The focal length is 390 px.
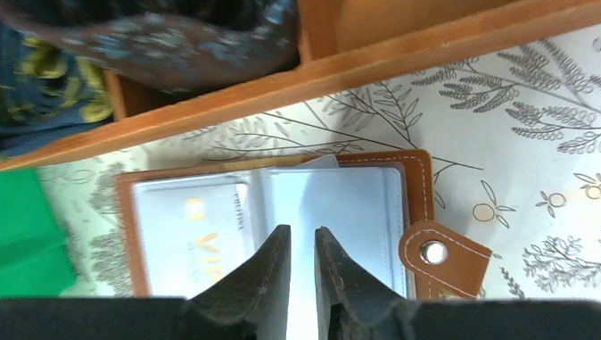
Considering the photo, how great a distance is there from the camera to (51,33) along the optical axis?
0.11 m

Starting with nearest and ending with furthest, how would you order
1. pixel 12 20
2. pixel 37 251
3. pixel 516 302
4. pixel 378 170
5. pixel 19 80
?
1. pixel 516 302
2. pixel 12 20
3. pixel 378 170
4. pixel 19 80
5. pixel 37 251

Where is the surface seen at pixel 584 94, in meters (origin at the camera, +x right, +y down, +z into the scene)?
(0.107, -0.029, 0.144)

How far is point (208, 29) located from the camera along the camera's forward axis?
0.11 m

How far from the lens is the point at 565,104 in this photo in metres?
0.15

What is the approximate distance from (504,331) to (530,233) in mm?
148

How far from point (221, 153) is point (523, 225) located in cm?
14.4

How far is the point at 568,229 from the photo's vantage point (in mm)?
152

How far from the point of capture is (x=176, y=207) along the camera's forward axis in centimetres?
19.3

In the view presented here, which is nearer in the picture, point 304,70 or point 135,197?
point 304,70

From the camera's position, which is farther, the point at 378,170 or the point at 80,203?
the point at 80,203

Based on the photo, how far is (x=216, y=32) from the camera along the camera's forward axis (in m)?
0.11

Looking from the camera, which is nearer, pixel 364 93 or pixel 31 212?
pixel 364 93

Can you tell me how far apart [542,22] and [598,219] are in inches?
3.34

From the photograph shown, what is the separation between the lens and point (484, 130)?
158 mm

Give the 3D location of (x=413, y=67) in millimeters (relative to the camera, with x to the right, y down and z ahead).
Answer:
(43, -39, 147)

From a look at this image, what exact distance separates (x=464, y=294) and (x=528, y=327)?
0.12m

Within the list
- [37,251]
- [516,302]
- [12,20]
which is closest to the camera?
[516,302]

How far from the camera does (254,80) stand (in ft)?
0.45

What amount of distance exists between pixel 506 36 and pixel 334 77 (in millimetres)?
55

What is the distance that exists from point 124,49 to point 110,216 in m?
0.14

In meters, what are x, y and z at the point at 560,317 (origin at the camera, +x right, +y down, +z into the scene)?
(0.022, 0.013, 0.032)

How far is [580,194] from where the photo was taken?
0.488 ft
